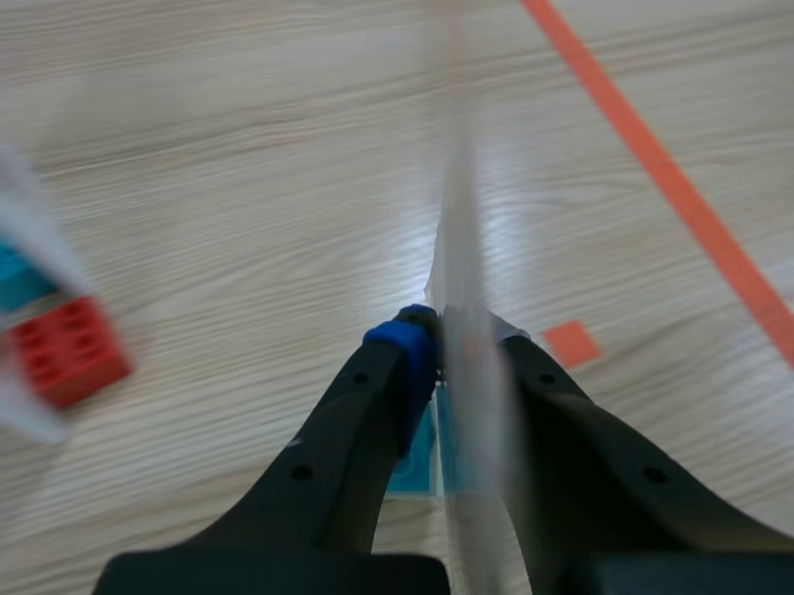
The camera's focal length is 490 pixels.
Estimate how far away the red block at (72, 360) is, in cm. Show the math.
True size ≈ 3.6 cm
Edges: (48, 312), (89, 394)
Apparent size = √((89 - 48)² + (394 - 312)²) = 92 px
Distance = focal length · true size / apparent size = 490 · 3.6 / 92 = 19.2 cm
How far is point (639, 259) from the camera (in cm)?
24.3
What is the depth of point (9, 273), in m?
0.20
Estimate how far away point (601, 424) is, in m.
0.08
